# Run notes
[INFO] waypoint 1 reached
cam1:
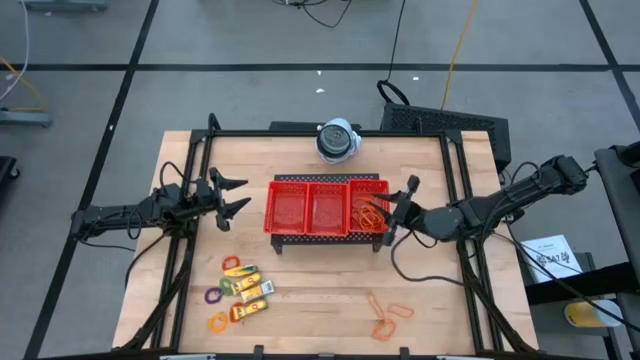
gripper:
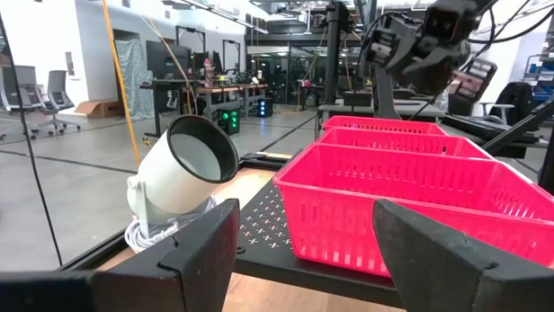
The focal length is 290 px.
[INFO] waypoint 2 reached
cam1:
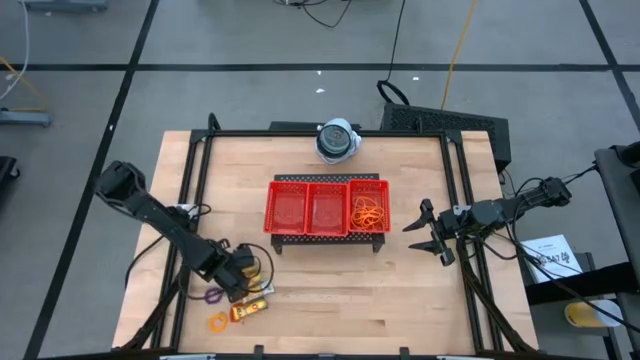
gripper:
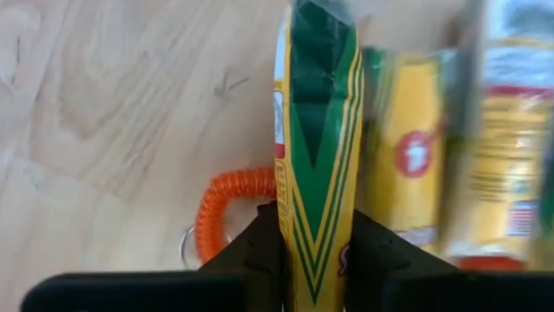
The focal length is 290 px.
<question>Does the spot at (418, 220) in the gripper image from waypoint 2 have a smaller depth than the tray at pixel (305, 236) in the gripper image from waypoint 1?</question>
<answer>yes</answer>
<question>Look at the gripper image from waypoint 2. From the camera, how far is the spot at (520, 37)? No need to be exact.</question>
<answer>0.1 metres</answer>
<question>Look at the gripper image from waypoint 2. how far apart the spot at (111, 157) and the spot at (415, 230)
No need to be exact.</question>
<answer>0.1 metres</answer>
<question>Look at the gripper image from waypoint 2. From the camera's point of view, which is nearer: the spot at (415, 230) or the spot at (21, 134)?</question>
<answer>the spot at (415, 230)</answer>
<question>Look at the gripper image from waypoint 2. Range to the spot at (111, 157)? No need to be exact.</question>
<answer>0.1 metres</answer>
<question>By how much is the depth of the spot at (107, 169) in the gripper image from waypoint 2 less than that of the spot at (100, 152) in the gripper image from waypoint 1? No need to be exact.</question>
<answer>3.8 metres</answer>
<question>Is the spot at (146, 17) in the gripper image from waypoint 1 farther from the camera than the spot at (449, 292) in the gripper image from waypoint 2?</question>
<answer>yes</answer>
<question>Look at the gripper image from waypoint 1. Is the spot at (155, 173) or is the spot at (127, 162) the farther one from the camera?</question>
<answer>the spot at (127, 162)</answer>
